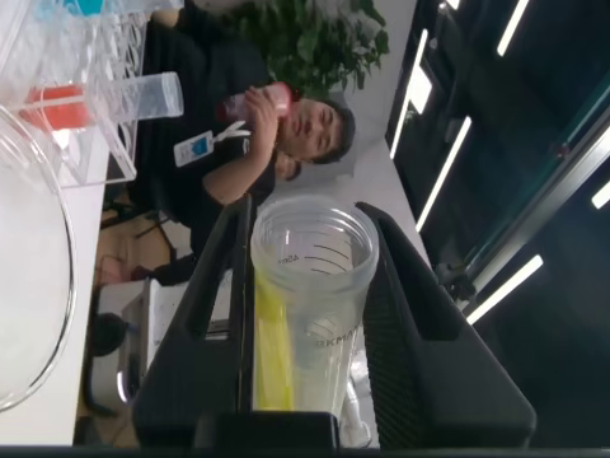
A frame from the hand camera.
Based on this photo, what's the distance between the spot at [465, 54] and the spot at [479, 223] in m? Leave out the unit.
1.96
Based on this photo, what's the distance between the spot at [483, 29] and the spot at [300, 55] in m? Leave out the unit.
2.86
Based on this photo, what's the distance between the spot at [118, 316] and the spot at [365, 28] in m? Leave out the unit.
2.61
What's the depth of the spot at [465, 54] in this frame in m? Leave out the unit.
4.93
